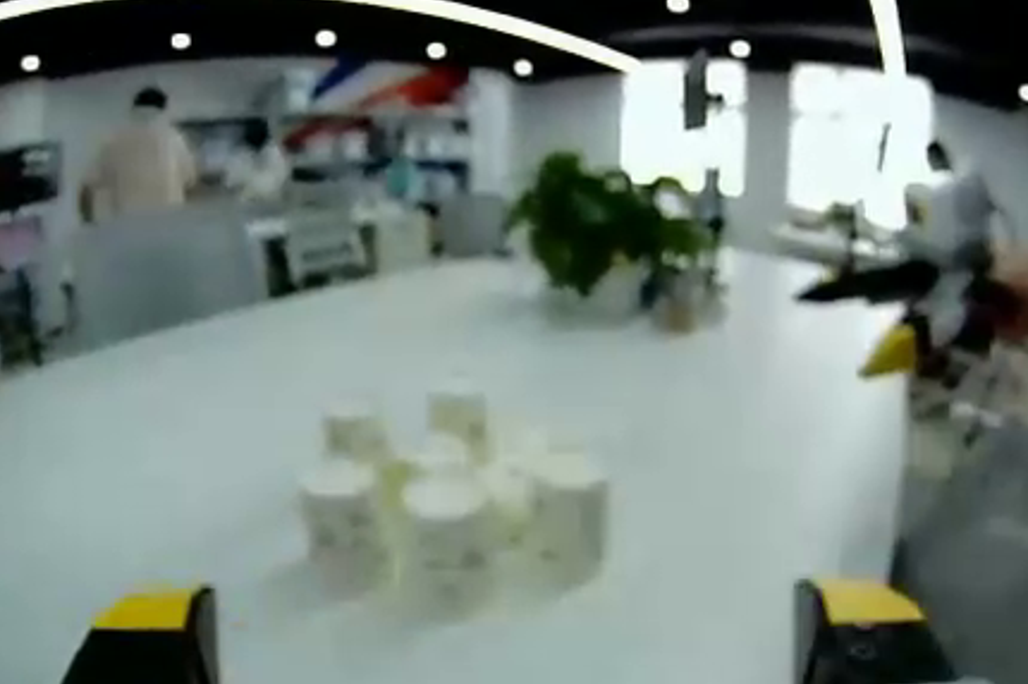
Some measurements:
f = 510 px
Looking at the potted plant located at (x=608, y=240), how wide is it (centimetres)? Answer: About 31.7 centimetres across.
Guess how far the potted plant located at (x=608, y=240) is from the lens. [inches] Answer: The potted plant located at (x=608, y=240) sits about 32.7 inches away.
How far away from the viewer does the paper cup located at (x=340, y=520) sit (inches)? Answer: Roughly 12.2 inches from the viewpoint.
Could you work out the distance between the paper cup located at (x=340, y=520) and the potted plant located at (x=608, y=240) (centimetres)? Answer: Just about 67.8 centimetres.
